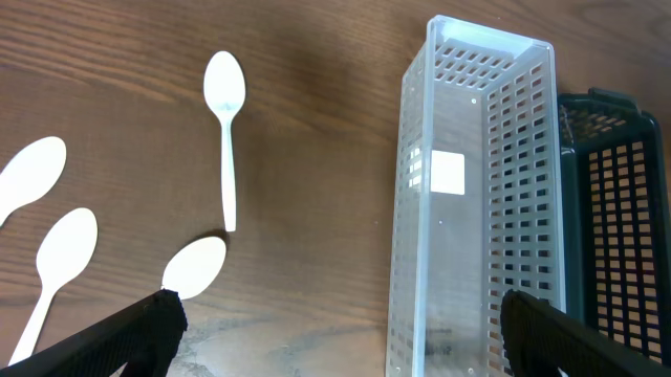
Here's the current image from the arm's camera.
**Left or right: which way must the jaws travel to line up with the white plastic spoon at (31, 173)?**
left

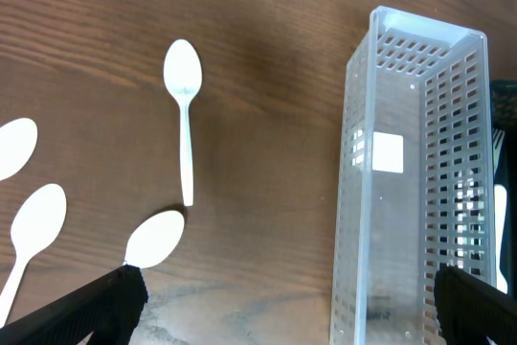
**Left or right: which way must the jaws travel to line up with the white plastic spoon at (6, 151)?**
left

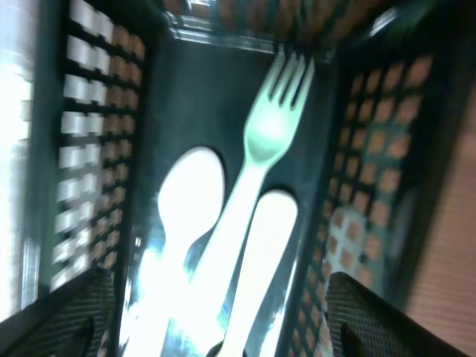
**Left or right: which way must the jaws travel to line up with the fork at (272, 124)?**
right

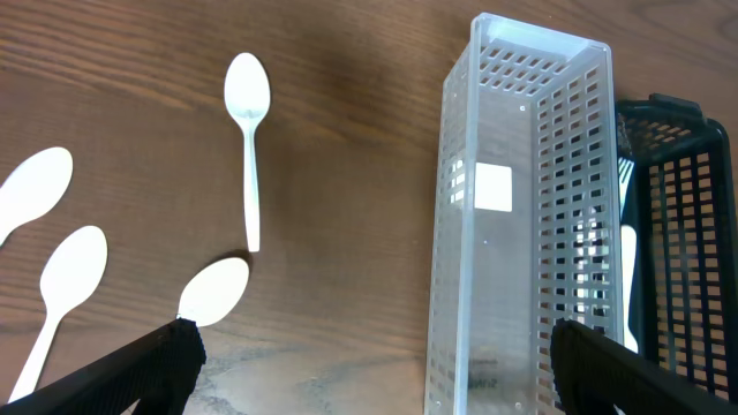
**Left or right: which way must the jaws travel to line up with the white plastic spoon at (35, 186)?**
left

